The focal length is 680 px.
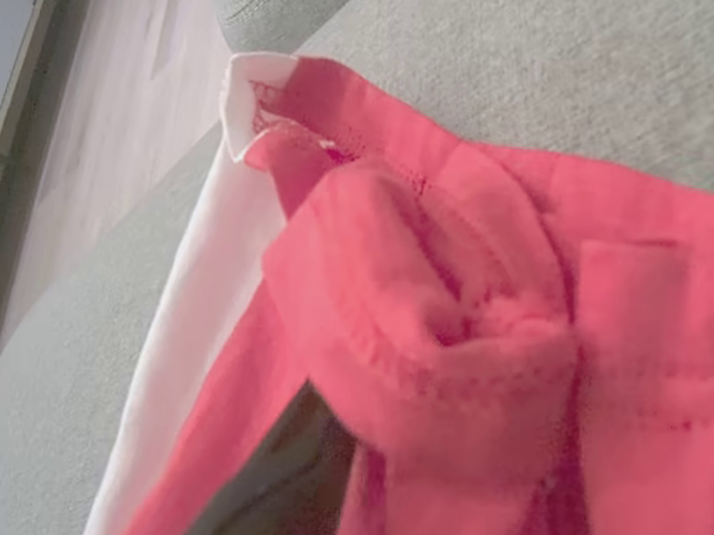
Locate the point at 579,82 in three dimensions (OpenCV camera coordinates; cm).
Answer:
(3.8, -3.2, 11.4)

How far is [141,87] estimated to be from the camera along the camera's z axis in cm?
187.3

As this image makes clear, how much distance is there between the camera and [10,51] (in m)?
2.487

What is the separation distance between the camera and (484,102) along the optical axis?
0.135m

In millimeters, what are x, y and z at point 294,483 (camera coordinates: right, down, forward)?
(-7, 25, 81)

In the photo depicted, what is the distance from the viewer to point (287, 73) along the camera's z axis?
0.149 meters

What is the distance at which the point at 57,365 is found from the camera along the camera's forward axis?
0.316m

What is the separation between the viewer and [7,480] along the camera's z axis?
31.8 cm

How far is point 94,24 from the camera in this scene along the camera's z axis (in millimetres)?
2592

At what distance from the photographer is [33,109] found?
2842 mm

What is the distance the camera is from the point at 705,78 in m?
0.093
